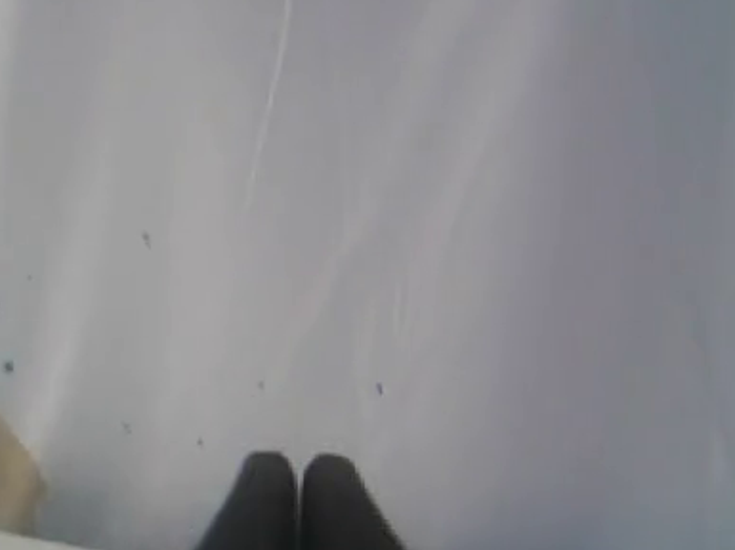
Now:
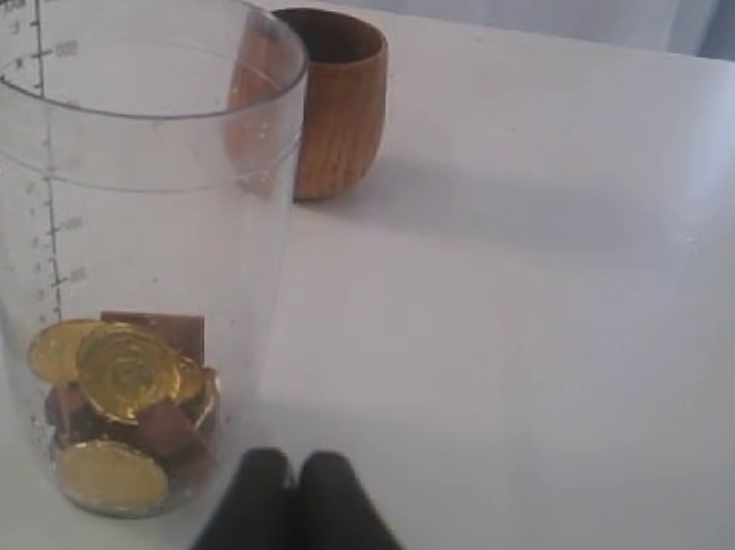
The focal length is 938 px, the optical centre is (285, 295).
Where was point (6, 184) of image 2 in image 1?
out of view
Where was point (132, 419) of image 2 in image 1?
out of view
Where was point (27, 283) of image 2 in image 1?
out of view
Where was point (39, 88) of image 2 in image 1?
out of view
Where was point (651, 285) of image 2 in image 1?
out of view
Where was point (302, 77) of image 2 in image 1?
out of view
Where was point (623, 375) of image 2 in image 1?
out of view
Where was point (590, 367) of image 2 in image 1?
out of view
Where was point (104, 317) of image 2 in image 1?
out of view
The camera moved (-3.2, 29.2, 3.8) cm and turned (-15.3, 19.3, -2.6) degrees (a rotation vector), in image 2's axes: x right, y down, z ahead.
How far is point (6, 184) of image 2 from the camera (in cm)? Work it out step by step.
Match in image 1: out of view, so can't triangulate
Depth: about 23.2 cm
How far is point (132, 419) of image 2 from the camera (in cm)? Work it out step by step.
Match in image 1: out of view, so can't triangulate
Depth: about 27.8 cm
